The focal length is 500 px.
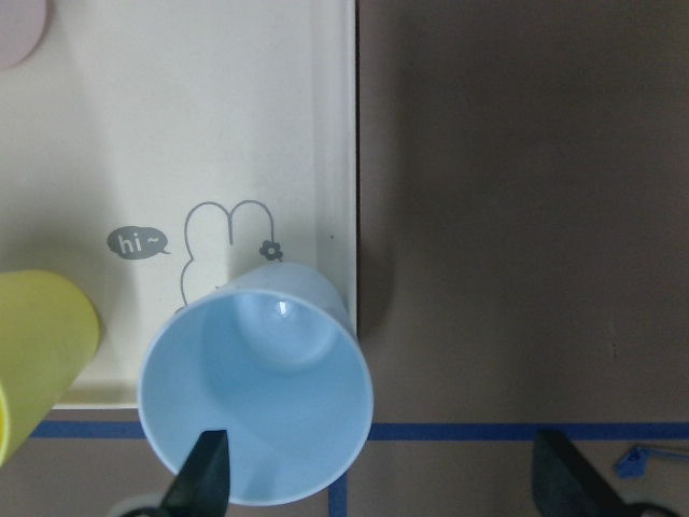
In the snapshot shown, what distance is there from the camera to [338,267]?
238 millimetres

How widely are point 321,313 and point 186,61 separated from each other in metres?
0.137

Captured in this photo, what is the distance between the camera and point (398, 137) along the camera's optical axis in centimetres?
22.7

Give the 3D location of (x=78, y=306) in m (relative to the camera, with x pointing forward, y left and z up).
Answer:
(0.229, 0.123, -0.021)

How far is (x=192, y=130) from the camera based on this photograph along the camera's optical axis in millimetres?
226

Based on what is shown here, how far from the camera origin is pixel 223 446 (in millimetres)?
138

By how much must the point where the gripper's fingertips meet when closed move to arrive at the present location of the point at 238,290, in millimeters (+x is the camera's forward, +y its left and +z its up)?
(-2, 47, 48)

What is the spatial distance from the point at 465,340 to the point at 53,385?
183 mm

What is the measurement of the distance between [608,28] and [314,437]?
0.696 feet

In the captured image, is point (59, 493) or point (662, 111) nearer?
point (662, 111)

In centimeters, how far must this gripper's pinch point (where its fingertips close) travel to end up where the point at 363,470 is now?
12.0

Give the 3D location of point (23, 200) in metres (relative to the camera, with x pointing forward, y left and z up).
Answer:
(0.233, 0.151, 0.028)

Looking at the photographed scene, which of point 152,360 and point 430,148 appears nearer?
point 152,360

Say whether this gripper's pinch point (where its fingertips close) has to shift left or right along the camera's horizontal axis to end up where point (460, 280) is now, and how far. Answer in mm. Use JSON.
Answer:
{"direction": "right", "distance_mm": 42}

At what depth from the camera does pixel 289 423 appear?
206mm

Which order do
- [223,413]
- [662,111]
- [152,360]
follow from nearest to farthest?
[152,360] → [223,413] → [662,111]

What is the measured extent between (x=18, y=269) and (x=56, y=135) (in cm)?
6.8

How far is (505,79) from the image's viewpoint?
8.72 inches

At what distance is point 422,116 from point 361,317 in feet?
0.326

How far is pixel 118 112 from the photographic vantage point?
22.4cm

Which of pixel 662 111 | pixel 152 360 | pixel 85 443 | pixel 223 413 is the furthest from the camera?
pixel 85 443

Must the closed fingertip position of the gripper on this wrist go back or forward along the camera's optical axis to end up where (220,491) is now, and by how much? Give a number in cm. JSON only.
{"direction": "back", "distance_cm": 2.5}

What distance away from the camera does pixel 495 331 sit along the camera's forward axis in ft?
0.815

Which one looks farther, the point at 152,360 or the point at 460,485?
the point at 460,485

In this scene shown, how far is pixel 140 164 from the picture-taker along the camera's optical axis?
0.229 m

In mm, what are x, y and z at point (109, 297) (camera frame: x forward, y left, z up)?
(243, 116, -18)

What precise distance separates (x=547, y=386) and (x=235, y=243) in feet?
0.565
